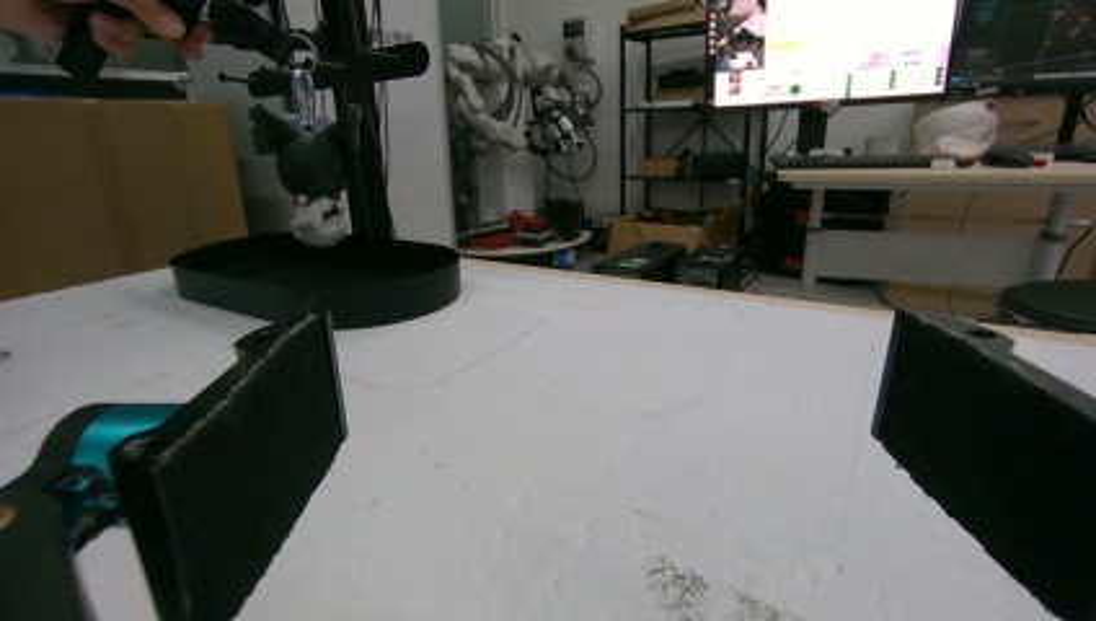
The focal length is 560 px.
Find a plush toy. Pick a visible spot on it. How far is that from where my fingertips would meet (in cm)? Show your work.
Where the fingertips would meet: pixel (591, 353), depth: about 11.2 cm
Plush toy: pixel (306, 148), depth: about 49.4 cm
Forward = object depth - fingertip depth = 49.4 - 11.2 = 38.2 cm
Right of the fingertips: about -22.1 cm
Down from the fingertips: about -15.3 cm
Straight-line distance = sqrt(forward^2 + right^2 + down^2) = sqrt(38.2^2 + (-22.1)^2 + (-15.3)^2) = 46.7 cm
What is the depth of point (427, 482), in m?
0.226
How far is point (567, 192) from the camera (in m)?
3.473
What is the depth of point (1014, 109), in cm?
213.4
